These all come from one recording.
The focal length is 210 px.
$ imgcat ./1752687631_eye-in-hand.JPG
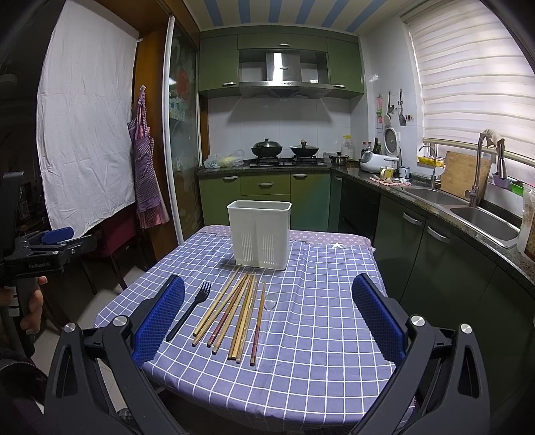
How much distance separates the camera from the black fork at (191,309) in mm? roughly 368 millimeters
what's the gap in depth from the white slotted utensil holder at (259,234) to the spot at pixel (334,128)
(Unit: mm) roughly 1754 millimeters
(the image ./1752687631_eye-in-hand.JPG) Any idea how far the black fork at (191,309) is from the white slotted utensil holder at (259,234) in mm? roughly 226 millimeters
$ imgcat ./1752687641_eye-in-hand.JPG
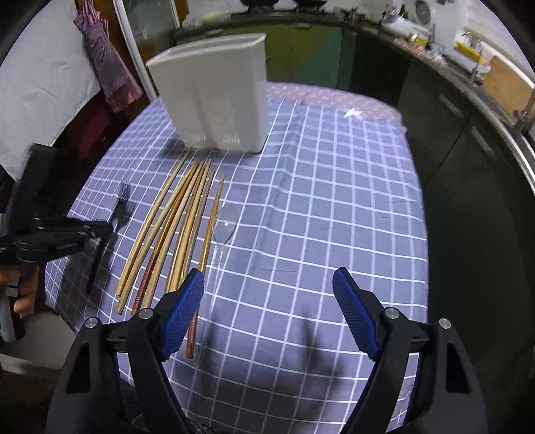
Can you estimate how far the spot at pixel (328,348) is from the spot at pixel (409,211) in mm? roughly 193 millimeters
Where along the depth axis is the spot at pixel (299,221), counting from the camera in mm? roughly 227 millimeters
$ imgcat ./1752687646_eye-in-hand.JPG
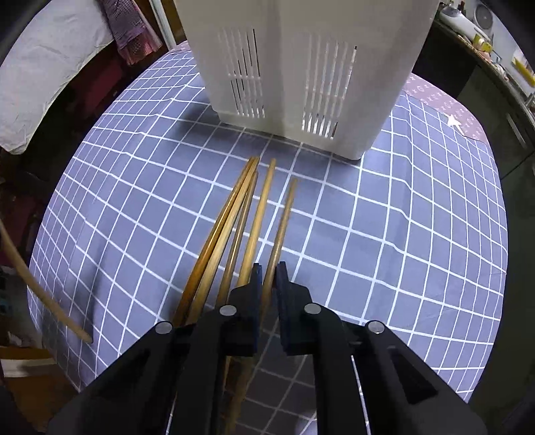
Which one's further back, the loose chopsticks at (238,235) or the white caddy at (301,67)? the loose chopsticks
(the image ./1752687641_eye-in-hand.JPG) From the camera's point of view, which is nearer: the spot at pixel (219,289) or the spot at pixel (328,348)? the spot at pixel (328,348)
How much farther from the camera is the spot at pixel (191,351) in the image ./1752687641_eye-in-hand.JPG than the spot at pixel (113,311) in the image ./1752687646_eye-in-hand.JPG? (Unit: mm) 42 millimeters
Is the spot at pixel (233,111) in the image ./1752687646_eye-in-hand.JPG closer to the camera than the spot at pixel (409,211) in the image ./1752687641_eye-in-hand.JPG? yes
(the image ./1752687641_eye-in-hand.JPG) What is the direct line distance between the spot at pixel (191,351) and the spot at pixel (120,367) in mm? roughly 109 millimeters
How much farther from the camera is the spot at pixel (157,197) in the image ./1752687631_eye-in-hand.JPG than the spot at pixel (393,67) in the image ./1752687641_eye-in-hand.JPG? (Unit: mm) 661 millimeters
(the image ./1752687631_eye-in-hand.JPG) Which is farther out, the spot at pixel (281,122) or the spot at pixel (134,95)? the spot at pixel (281,122)
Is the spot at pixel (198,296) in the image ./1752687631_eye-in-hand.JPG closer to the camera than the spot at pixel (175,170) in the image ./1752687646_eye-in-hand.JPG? no
